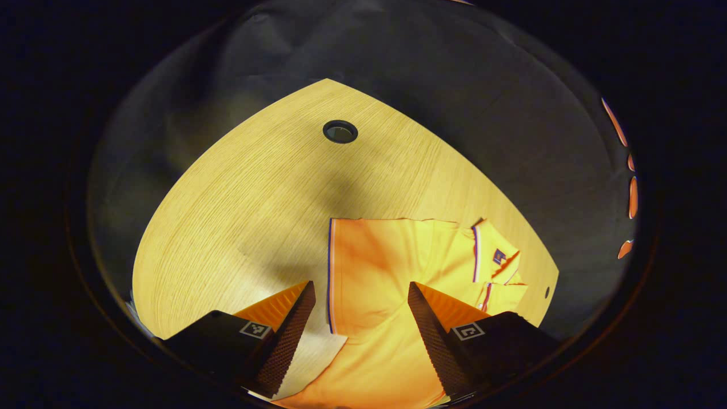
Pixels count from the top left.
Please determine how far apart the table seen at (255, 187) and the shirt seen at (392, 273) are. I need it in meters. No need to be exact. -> Best guess: 0.21 m.
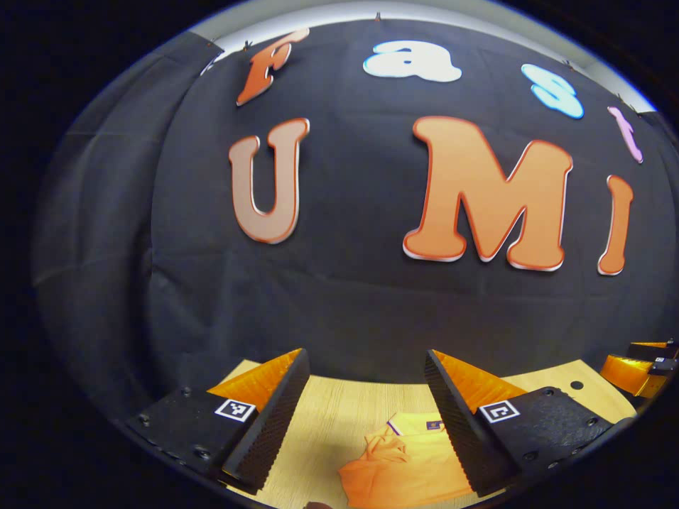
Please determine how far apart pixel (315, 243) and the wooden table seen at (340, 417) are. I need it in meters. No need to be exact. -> Best guess: 0.46 m.
